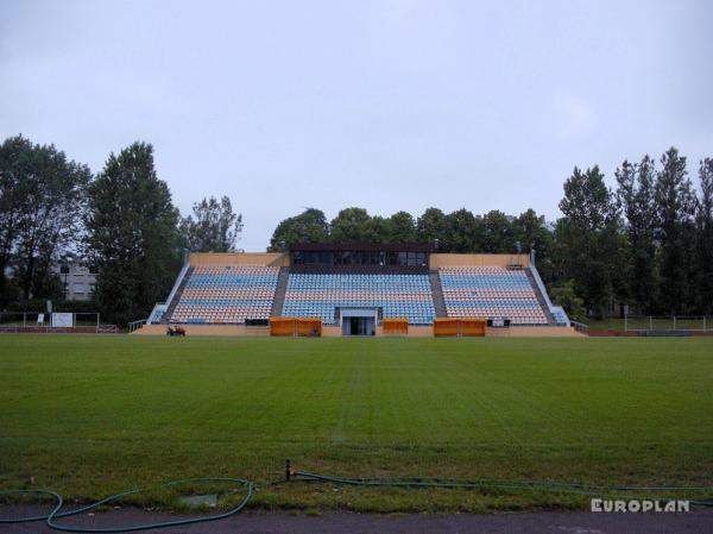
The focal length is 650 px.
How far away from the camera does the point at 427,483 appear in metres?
7.20

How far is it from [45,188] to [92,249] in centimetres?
1052

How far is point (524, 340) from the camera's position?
48594 mm

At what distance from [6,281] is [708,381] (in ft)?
241

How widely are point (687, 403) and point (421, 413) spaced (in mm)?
5504

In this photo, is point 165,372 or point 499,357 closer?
point 165,372

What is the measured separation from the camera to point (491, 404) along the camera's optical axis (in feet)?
42.7

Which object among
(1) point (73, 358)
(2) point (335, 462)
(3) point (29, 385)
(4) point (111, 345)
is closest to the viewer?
(2) point (335, 462)

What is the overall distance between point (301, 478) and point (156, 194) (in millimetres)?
68550

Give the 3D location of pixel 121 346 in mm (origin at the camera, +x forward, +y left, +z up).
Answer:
(34438, 12450, -4224)

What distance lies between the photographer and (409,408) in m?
12.6

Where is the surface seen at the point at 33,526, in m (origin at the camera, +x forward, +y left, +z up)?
(6.07, 3.02, -2.42)

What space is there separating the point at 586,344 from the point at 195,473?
37.2 metres

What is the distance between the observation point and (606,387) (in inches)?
633

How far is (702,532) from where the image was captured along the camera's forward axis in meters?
5.86

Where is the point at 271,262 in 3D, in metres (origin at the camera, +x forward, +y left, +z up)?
(78.56, 10.28, 0.58)

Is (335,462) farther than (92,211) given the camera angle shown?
No

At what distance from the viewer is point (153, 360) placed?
945 inches

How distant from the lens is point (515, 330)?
204ft

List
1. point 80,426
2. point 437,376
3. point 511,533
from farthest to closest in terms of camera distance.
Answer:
point 437,376 > point 80,426 > point 511,533

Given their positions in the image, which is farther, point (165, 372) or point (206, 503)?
point (165, 372)

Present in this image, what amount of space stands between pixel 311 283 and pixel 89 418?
62.4 m

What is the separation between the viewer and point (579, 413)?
1198 cm
